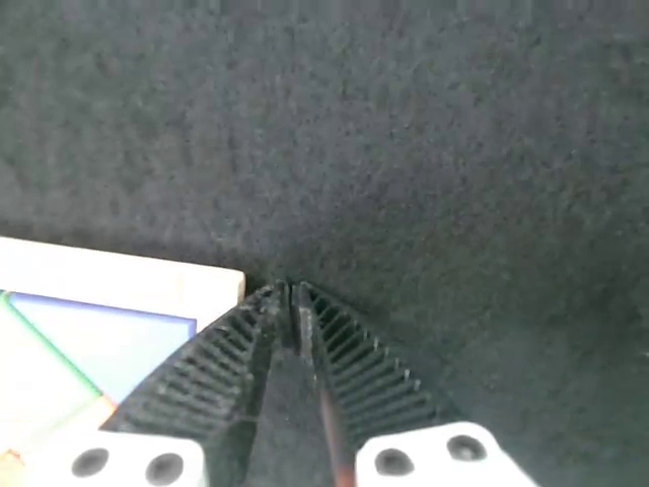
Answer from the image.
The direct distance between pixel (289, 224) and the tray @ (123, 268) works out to 4.1 centimetres.
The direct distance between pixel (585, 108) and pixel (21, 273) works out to 13.7 centimetres.
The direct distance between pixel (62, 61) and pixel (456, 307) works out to 11.0 centimetres.
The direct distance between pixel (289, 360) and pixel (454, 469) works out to 5.9 centimetres.
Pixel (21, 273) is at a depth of 11.4 centimetres.
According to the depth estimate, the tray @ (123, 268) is 11.0 centimetres from the camera.
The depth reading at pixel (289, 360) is 12.3 centimetres.
